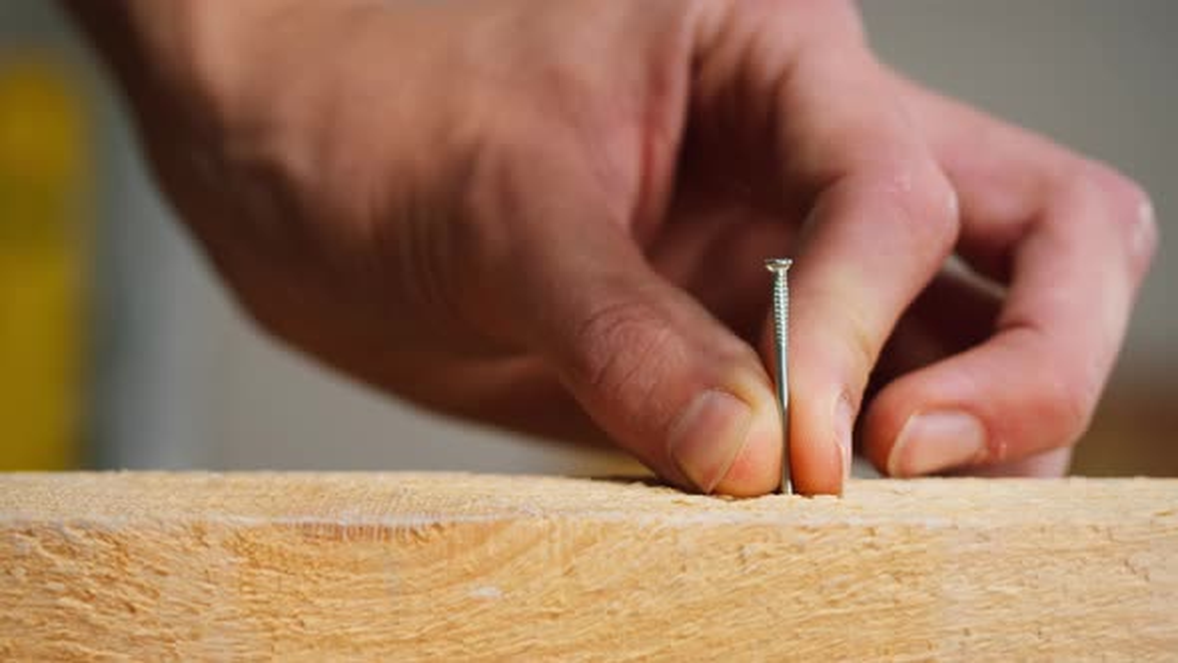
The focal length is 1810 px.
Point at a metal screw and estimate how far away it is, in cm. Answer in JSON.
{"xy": [781, 358], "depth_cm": 29.4}
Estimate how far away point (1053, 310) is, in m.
0.38
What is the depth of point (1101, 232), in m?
0.40
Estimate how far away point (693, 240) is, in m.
0.44
